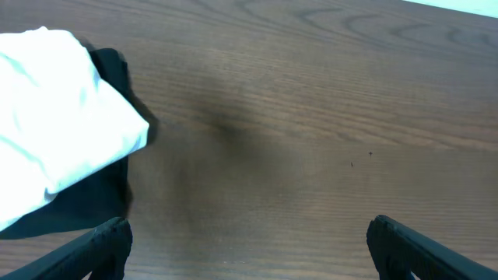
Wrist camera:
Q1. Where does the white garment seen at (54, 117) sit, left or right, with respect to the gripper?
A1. left

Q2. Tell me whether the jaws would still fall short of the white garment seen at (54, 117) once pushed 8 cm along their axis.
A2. yes

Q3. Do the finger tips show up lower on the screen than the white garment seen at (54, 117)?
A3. yes

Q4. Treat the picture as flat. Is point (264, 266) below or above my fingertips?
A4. below

